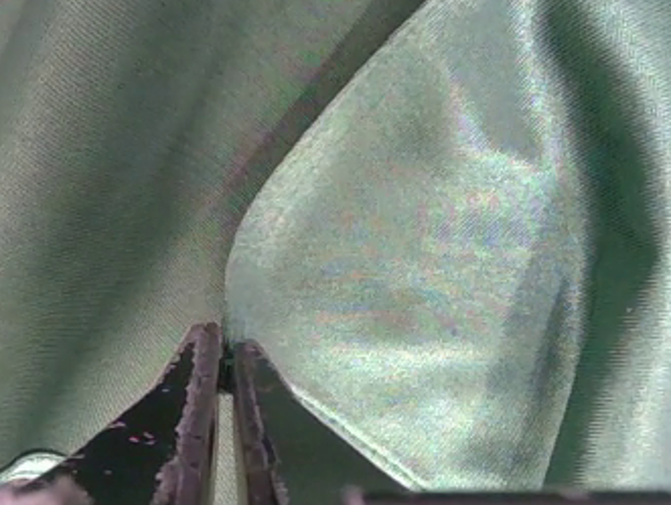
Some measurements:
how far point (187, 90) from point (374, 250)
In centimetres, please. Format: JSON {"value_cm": 4.8}
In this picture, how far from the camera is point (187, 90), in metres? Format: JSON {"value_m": 0.146}
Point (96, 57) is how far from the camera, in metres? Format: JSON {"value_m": 0.137}
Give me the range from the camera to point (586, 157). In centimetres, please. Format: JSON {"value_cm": 15.6}
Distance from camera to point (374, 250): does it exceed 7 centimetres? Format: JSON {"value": true}
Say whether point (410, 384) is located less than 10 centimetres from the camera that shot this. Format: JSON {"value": false}
